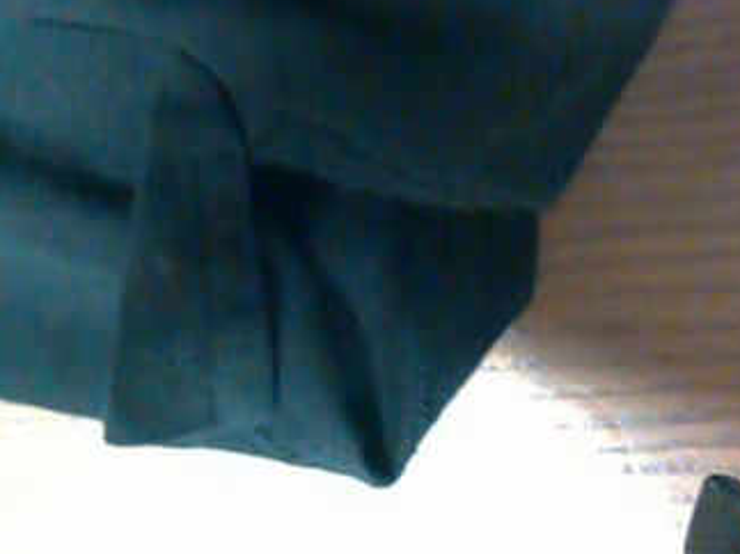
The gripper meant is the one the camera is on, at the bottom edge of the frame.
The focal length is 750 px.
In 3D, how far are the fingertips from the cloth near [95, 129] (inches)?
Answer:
3.4in.
